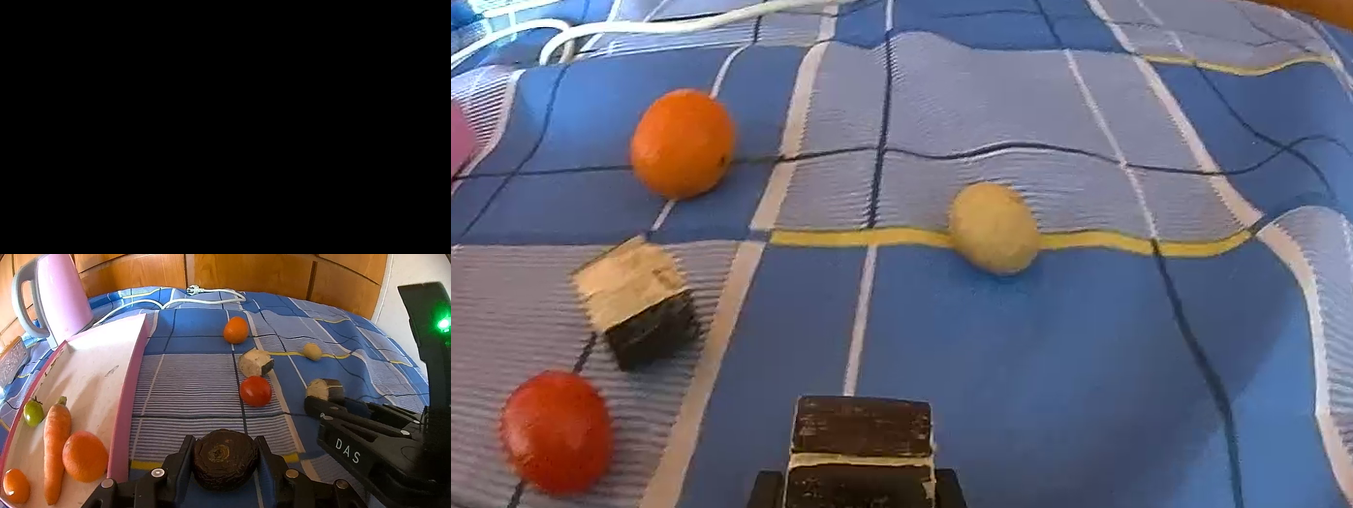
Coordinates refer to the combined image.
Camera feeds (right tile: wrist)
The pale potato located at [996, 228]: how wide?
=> 3.0cm
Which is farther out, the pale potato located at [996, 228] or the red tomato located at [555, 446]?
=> The pale potato
